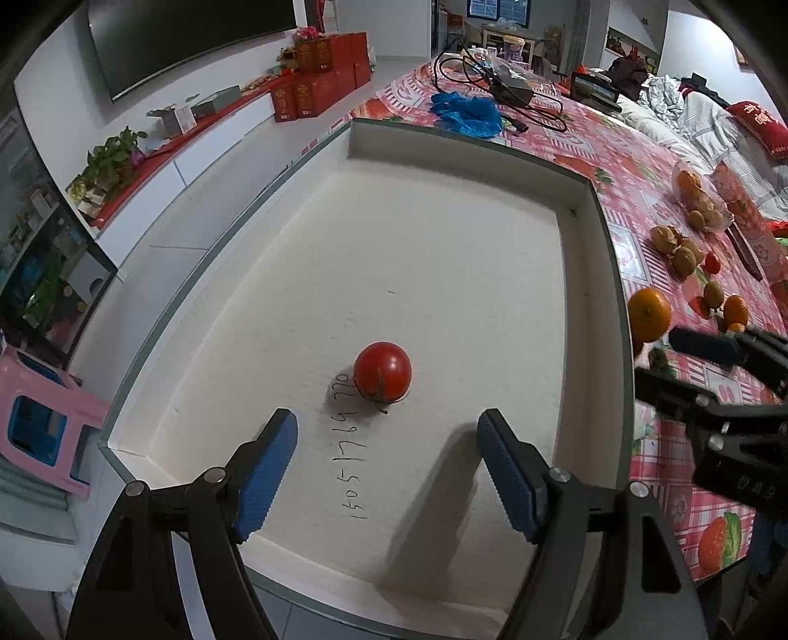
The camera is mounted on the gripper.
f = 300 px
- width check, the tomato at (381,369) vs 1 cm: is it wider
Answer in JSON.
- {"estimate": true}
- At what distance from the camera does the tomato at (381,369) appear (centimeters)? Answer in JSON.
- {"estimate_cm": 11.1}
